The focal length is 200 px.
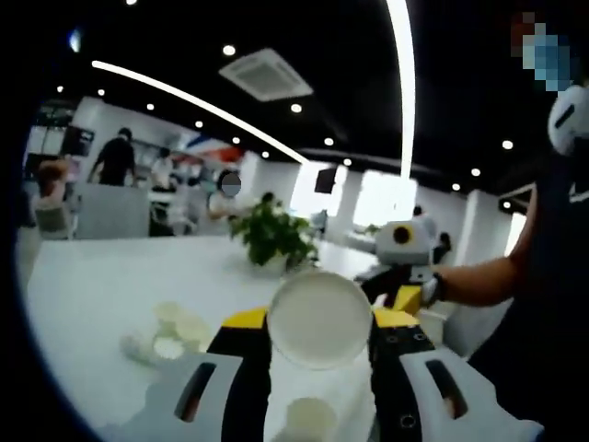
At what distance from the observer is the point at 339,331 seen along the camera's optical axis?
0.088m

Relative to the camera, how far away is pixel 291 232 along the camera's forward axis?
818 mm

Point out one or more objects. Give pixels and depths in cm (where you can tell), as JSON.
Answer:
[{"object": "white table", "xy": [83, 285]}, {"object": "white paper cup", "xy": [317, 318], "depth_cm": 9.4}]

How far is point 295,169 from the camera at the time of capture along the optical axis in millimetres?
5727

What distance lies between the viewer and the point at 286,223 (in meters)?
0.849

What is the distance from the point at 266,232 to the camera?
0.755 meters

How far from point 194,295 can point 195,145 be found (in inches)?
200.24

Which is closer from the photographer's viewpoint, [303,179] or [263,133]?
[263,133]

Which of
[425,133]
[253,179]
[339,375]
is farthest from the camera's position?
[253,179]

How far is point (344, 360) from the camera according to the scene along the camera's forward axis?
79 millimetres

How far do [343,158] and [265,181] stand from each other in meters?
2.574

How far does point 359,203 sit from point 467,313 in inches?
176.20

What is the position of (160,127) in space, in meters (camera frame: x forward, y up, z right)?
(3.130, 2.345, -3.645)

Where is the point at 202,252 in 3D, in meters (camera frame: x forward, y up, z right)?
(0.885, -0.135, -0.575)

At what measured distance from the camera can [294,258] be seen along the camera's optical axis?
2.866 ft

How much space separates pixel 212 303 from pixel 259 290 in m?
0.213

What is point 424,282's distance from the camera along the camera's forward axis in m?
0.182

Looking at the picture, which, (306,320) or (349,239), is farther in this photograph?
(349,239)
